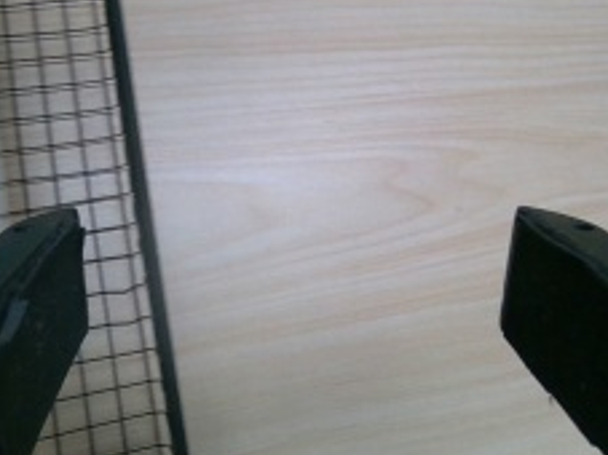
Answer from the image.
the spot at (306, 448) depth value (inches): 9.8
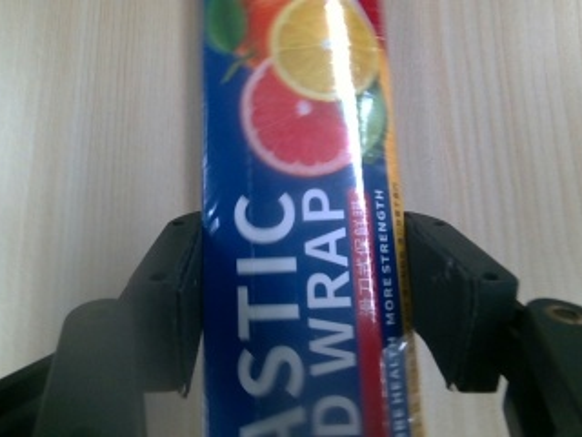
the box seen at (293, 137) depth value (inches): 3.5
